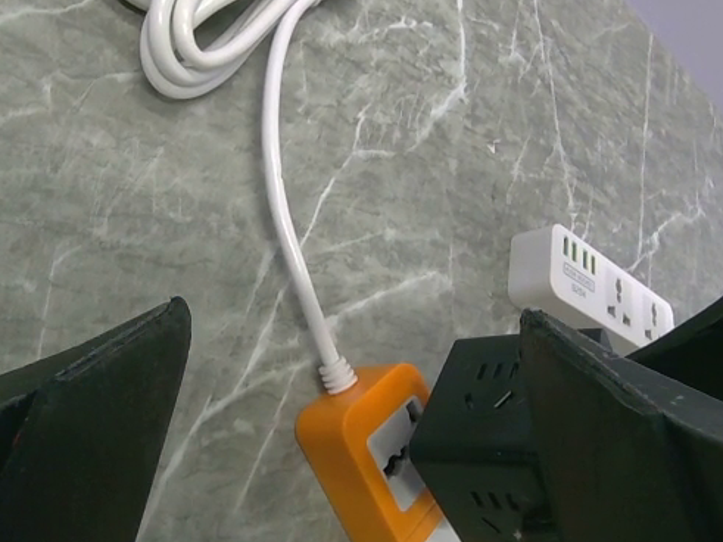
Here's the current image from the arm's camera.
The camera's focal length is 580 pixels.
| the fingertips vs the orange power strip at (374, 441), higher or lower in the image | higher |
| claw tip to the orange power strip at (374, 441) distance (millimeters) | 92 |
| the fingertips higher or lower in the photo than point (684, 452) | higher |
